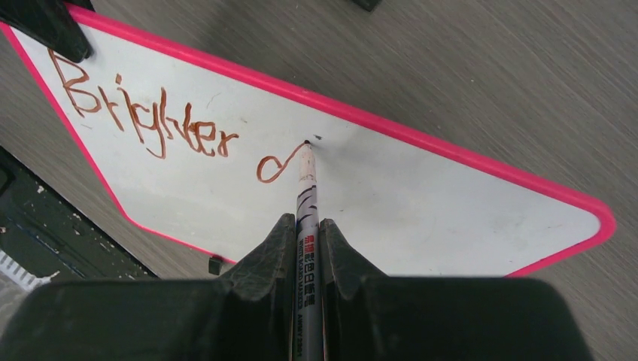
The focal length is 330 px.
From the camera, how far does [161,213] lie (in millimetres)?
325

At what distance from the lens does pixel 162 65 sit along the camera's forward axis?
166mm

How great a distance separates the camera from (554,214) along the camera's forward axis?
0.166m

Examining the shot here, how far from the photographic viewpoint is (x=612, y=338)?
0.398m

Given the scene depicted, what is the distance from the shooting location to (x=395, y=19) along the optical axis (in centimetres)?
36.7

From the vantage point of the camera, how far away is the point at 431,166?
165 mm

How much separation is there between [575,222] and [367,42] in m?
0.284

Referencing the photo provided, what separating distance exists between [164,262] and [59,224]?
0.143 meters

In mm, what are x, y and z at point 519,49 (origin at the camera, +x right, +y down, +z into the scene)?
(232, -154, 365)

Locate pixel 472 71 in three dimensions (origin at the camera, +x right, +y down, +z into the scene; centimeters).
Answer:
(18.1, -12.9, 37.0)

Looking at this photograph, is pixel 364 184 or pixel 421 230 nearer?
pixel 364 184

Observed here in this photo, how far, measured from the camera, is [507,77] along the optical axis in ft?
1.210

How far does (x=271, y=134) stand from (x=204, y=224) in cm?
17.2

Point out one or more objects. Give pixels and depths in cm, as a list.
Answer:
- white marker (306, 198): 14.7 cm

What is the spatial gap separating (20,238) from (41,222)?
0.036 m

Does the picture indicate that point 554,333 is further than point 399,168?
No

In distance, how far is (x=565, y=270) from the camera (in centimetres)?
39.2
